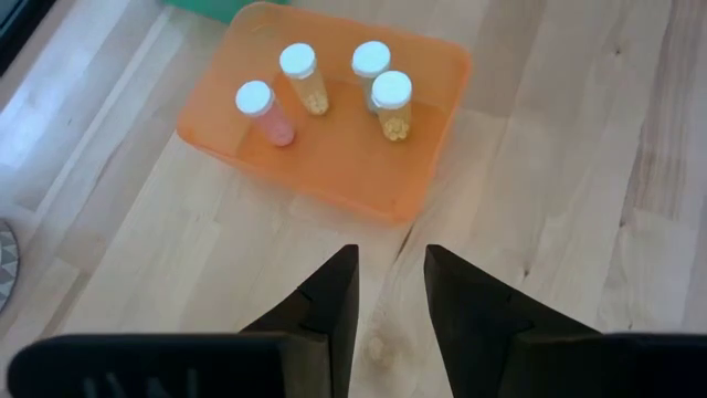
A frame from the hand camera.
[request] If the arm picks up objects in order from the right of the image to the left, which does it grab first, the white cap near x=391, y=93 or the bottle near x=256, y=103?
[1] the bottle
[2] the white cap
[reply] 2
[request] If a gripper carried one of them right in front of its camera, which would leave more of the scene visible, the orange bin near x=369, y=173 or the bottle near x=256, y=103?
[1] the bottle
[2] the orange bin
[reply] 1
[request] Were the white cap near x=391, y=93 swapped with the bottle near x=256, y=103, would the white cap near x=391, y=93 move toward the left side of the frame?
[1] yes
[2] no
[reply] 1
